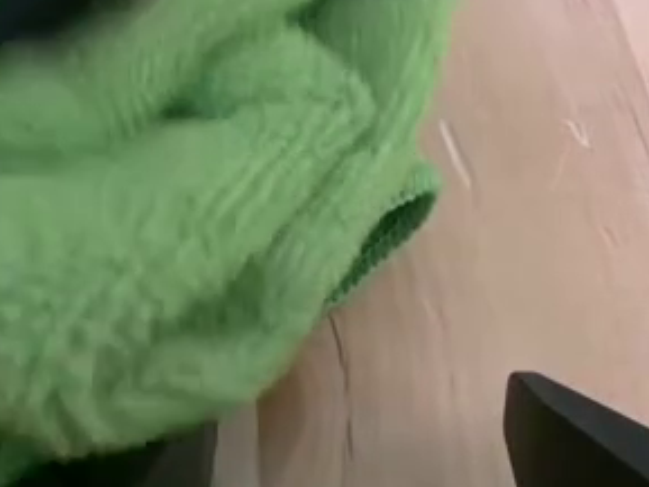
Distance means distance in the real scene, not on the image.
The straight-line distance between pixel (351,88) and pixel (620,102) is ten centimetres.
Pixel (304,380) sits twelve centimetres from the camera.
Ranking pixel (46,200) and pixel (620,102) by depth, the farther comes out as pixel (620,102).
